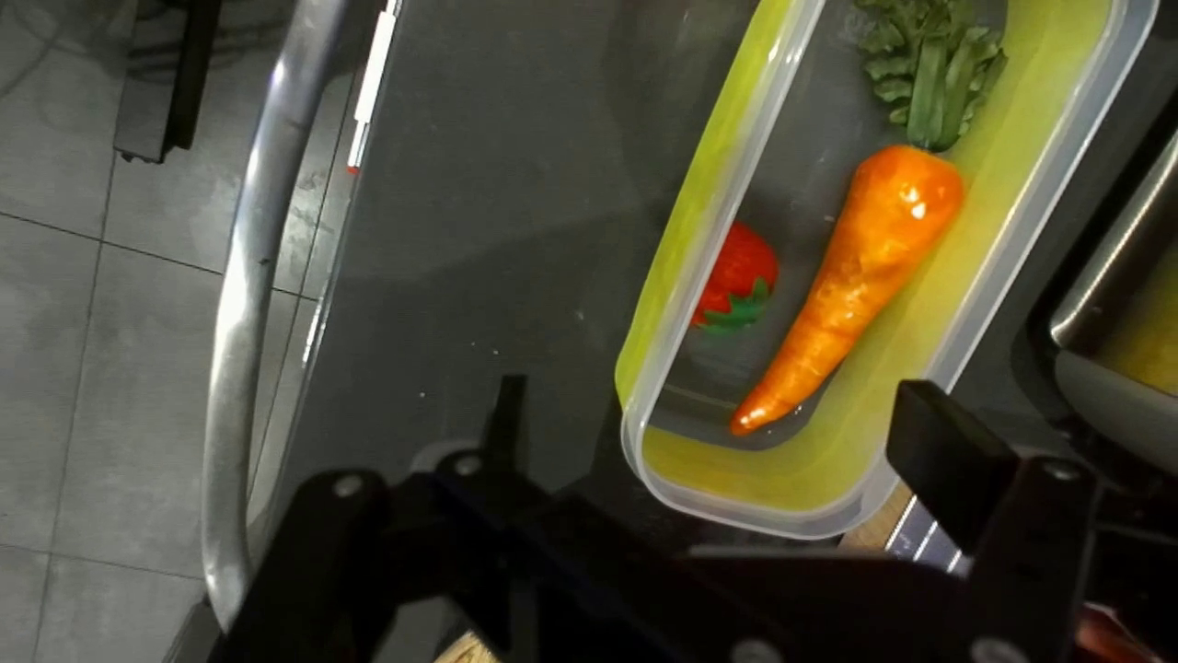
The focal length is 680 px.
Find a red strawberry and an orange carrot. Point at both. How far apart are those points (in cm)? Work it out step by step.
Red strawberry: at (742, 279), depth ≈ 25.0 cm
Orange carrot: at (906, 194), depth ≈ 25.4 cm
Difference in the image plane ≈ 7.0 cm
Depth difference = 25.4 − 25.0 = 0.4 cm
Distance = √(difference in the image plane² + depth difference²) = √(7.0² + 0.4²) = 7.0 cm
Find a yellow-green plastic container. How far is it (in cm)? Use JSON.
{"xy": [795, 482], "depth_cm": 29.7}
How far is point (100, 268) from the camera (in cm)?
107.6
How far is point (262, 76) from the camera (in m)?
1.03
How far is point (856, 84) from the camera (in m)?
0.28
